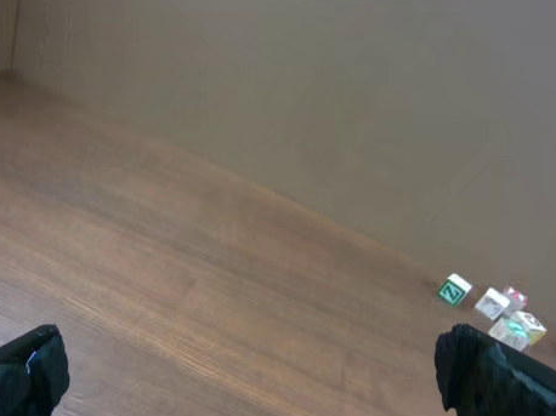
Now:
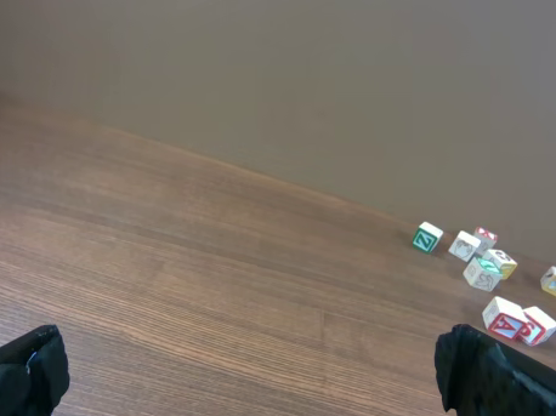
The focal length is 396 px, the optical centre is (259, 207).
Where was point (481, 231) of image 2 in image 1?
[511, 290]
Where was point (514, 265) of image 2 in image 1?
[542, 331]
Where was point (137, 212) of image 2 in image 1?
[175, 227]
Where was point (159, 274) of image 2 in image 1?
[191, 291]
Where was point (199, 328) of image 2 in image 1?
[224, 350]
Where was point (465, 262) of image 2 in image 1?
[491, 321]
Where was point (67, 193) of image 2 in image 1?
[112, 199]
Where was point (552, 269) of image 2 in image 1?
out of view
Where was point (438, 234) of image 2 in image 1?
[467, 288]
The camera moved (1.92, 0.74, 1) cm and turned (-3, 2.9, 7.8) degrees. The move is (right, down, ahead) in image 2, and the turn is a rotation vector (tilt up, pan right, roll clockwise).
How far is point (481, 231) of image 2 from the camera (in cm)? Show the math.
Same point in image 1: (511, 290)
Lens distortion: small
Corrected for the turn = (511, 290) rotated by (3, -2.9, -7.8) degrees = (489, 234)
Shift in x = 489 - 481 = 8 px, too small to triangulate
Depth: about 60.3 cm
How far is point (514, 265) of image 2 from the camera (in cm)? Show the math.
Same point in image 1: (542, 331)
Lens distortion: small
Corrected for the turn = (542, 331) rotated by (3, -2.9, -7.8) degrees = (522, 269)
Shift in x = 522 - 514 = 8 px, too small to triangulate
Depth: about 54.2 cm
